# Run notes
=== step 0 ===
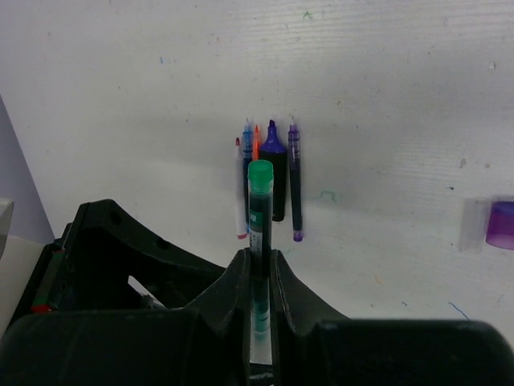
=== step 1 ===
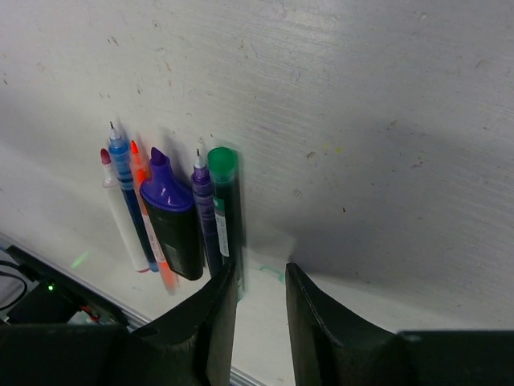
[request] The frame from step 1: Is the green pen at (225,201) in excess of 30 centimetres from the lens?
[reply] nope
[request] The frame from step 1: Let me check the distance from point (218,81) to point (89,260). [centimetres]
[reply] 29.6 centimetres
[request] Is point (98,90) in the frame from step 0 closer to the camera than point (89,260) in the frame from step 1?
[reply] nope
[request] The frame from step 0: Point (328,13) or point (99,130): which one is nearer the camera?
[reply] point (328,13)
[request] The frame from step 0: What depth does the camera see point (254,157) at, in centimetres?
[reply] 30.2 centimetres
